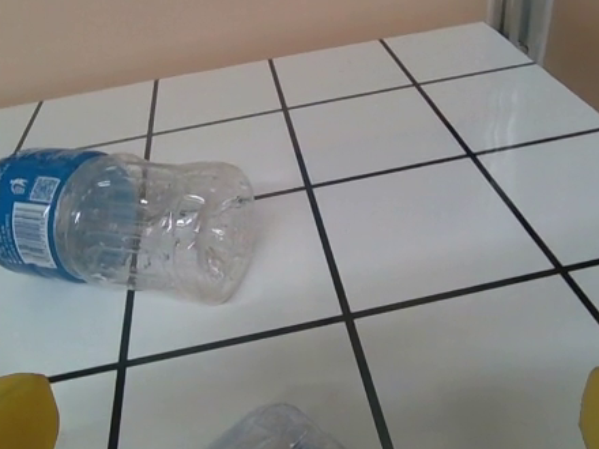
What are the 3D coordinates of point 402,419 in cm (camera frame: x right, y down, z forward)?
(3.8, 7.1, 19.8)

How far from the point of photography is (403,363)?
0.216 m

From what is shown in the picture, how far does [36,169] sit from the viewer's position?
0.243 meters

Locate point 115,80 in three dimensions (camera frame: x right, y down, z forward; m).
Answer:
(-0.162, -0.126, 0.468)

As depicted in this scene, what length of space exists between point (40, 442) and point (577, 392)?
7.15 inches

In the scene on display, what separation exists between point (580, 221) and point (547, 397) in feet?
0.347

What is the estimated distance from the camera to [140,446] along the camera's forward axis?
0.666ft

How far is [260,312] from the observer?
246mm

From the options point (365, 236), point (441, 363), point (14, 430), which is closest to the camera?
point (14, 430)

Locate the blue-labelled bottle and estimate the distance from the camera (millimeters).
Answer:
[109, 226], 244 millimeters

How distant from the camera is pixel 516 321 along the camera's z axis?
0.224m

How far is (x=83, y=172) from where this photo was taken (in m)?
0.244

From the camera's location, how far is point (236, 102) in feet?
1.339

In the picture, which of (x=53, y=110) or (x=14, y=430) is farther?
(x=53, y=110)

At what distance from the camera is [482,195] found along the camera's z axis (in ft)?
0.950

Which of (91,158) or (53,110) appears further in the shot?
(53,110)

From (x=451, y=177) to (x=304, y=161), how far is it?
0.090 metres

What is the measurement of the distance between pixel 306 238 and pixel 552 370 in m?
0.129
